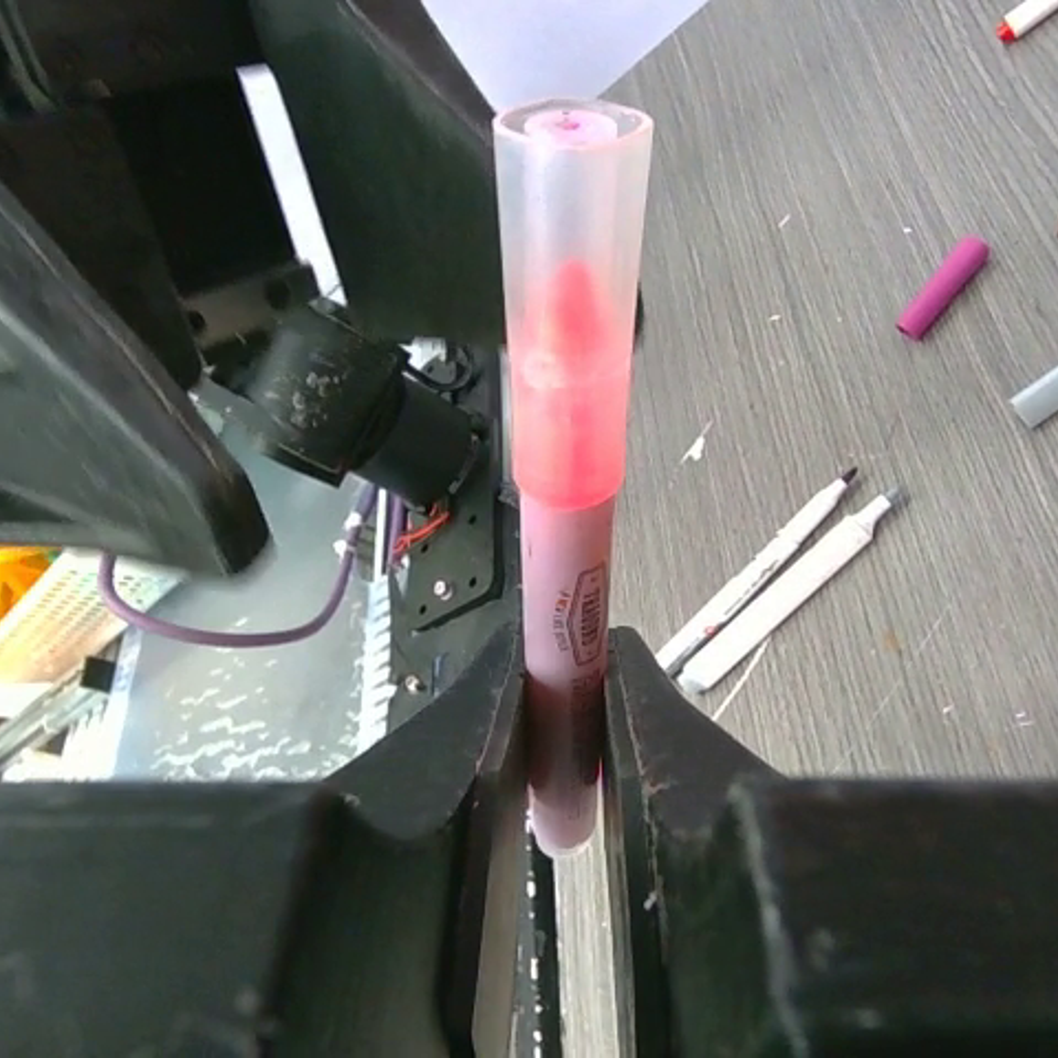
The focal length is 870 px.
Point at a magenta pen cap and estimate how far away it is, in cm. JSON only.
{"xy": [966, 263], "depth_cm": 32.5}
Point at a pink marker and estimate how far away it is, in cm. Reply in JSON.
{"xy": [574, 159], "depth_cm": 7.0}
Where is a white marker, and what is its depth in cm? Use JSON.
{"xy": [851, 534], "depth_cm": 31.6}
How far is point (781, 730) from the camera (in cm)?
31.4
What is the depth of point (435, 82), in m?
0.133
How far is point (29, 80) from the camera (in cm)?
13.7
